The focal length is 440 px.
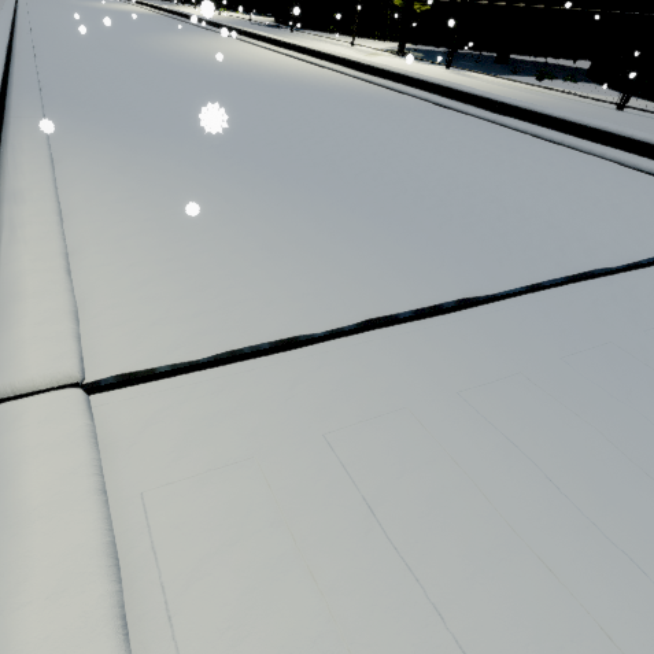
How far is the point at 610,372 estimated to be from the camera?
2.33 meters

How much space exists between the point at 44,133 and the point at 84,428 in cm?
413

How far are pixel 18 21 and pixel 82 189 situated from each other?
15230 mm

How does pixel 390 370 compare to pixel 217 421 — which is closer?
pixel 217 421

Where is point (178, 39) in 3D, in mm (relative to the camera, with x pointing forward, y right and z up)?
(14207, -4793, 9192)

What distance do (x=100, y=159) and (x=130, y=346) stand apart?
2.92m

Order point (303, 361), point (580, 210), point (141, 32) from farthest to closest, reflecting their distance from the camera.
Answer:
point (141, 32) > point (580, 210) > point (303, 361)

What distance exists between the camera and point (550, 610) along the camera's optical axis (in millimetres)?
1303

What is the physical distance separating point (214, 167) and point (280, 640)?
400 cm

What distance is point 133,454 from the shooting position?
1535 millimetres

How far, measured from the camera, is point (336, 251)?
306cm

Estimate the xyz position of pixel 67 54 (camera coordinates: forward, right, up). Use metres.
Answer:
(9.39, -5.64, 5.90)

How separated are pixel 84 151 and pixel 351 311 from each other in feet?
11.4

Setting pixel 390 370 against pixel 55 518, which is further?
pixel 390 370

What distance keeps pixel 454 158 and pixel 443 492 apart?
4.79 metres

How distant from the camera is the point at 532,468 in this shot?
173 cm

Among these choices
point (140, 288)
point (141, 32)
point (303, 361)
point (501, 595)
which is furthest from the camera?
point (141, 32)

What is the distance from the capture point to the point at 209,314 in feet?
7.50

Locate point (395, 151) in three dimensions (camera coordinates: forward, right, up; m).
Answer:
(5.46, 0.80, 2.09)

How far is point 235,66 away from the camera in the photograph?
403 inches

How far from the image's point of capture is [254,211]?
347 cm

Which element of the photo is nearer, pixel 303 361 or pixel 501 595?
pixel 501 595

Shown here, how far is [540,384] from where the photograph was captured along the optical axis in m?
2.19
